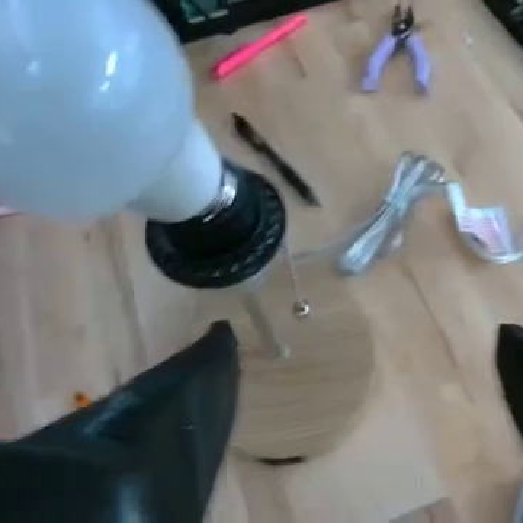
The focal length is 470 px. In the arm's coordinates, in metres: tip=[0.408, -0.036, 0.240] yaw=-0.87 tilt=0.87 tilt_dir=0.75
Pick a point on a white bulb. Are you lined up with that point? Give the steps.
White bulb: pixel (47, 86)
Where the gripper would land if lowered straight down: (362, 461)
Error right in the picture ≈ -0.060 m
Error up in the picture ≈ 0.035 m
Picture right, in the arm's axes = (cos(yaw), sin(yaw)) = (cos(-0.87), sin(-0.87)) = (0.645, -0.764)
Picture up, in the arm's axes = (-sin(yaw), cos(yaw)) = (0.764, 0.645)
Move = error right × picture right + error up × picture up = -0.060 × (0.645, -0.764) + 0.035 × (0.764, 0.645) = (-0.012, 0.068) m
New position = tip + move = (0.408, -0.036) + (-0.012, 0.068) = (0.396, 0.032) m
Distance to move = √((-0.012)² + 0.068²) = 0.069 m
Lined up (within 0.02 m)? 0.069 ≥ 0.02, so no
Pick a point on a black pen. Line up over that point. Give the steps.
Black pen: pixel (247, 131)
Where the gripper would land if lowered straight down: (362, 461)
Error right in the picture ≈ -0.094 m
Error up in the picture ≈ 0.272 m
Picture right, in the arm's axes = (cos(yaw), sin(yaw)) = (cos(-0.87), sin(-0.87)) = (0.645, -0.764)
Picture up, in the arm's axes = (-sin(yaw), cos(yaw)) = (0.764, 0.645)
Move = error right × picture right + error up × picture up = -0.094 × (0.645, -0.764) + 0.272 × (0.764, 0.645) = (0.147, 0.247) m
New position = tip + move = (0.408, -0.036) + (0.147, 0.247) = (0.555, 0.211) m
Distance to move = √(0.147² + 0.247²) = 0.287 m
Already lined up (within 0.02 m)? 0.287 ≥ 0.02, so no
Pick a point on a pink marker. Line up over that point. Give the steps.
Pink marker: pixel (243, 55)
Where the gripper would land if lowered straight down: (362, 461)
Error right in the picture ≈ -0.105 m
Error up in the picture ≈ 0.364 m
Picture right, in the arm's axes = (cos(yaw), sin(yaw)) = (cos(-0.87), sin(-0.87)) = (0.645, -0.764)
Picture up, in the arm's axes = (-sin(yaw), cos(yaw)) = (0.764, 0.645)
Move = error right × picture right + error up × picture up = -0.105 × (0.645, -0.764) + 0.364 × (0.764, 0.645) = (0.210, 0.315) m
New position = tip + move = (0.408, -0.036) + (0.210, 0.315) = (0.618, 0.279) m
Distance to move = √(0.210² + 0.315²) = 0.379 m
Already lined up (within 0.02 m)? 0.379 ≥ 0.02, so no
